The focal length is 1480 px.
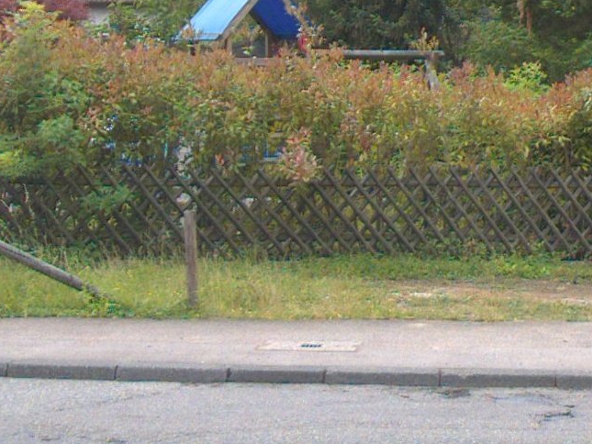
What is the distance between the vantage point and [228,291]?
1338 cm

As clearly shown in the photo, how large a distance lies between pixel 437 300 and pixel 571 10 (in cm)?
1120

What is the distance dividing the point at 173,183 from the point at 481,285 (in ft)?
10.7

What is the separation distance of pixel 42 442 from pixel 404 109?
8.29 m

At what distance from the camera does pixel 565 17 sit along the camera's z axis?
27.1 m

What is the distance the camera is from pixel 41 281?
43.7 feet

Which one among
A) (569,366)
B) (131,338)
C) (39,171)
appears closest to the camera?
(569,366)

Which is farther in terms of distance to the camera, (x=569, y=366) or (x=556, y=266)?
(x=556, y=266)

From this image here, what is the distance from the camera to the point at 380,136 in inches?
596

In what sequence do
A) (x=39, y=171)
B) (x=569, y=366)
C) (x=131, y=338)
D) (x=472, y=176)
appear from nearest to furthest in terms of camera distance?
(x=569, y=366)
(x=131, y=338)
(x=39, y=171)
(x=472, y=176)

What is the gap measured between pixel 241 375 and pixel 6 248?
11.5 feet

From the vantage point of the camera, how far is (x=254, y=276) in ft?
45.9

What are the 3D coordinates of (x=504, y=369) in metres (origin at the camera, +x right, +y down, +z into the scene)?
(1.44, 0.97, 10.22)

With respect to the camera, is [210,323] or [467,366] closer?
[467,366]

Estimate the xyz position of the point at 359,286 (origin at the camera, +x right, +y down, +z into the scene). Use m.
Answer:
(0.60, 0.58, 13.96)

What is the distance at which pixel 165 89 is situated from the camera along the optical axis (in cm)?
1512

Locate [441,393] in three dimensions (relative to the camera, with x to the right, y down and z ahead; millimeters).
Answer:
(959, 1079, 9803)

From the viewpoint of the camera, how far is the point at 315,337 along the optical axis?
38.1ft

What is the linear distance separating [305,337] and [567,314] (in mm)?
2509

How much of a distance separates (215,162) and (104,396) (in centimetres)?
592

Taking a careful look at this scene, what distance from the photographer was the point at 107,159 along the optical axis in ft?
51.5

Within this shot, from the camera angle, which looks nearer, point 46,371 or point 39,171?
point 46,371

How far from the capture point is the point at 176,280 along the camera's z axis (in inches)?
521
